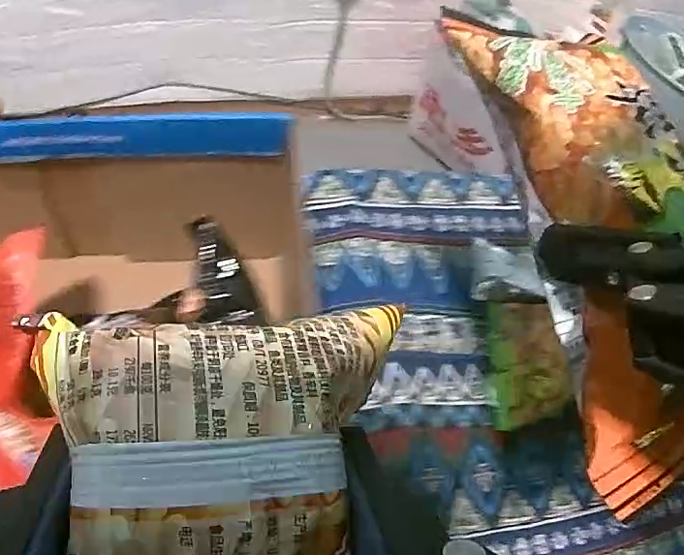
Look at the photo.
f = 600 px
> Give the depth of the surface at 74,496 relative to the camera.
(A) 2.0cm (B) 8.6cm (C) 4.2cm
(B) 8.6cm
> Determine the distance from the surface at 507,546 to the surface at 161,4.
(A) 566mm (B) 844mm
(B) 844mm
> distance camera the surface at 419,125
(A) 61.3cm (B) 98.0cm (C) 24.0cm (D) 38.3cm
(B) 98.0cm
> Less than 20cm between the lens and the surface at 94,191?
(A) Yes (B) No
(B) No
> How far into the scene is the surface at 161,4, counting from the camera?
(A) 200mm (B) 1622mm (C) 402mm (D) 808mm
(D) 808mm
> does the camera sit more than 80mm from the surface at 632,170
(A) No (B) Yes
(B) Yes
